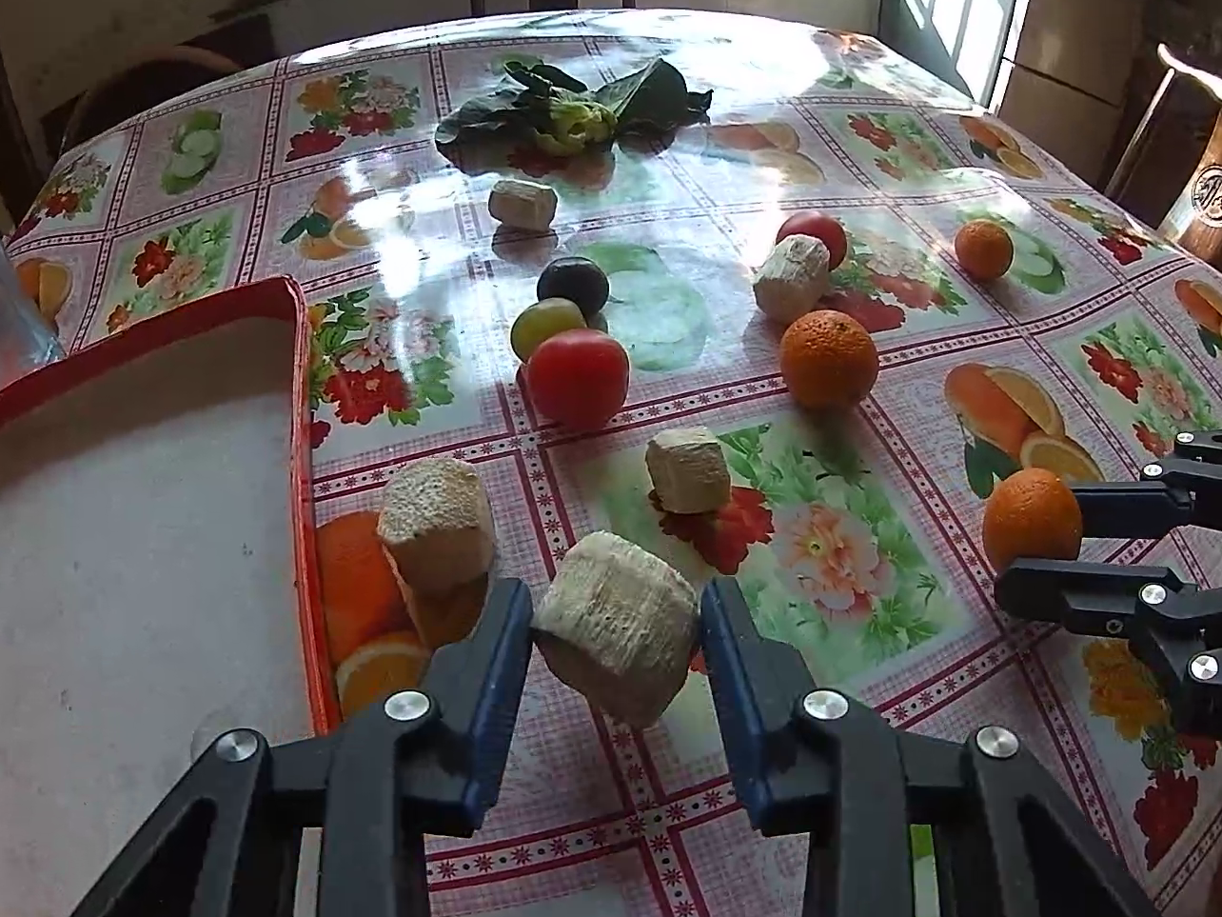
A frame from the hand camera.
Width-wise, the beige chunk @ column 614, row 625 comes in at 32 mm.
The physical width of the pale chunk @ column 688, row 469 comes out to 23 mm.
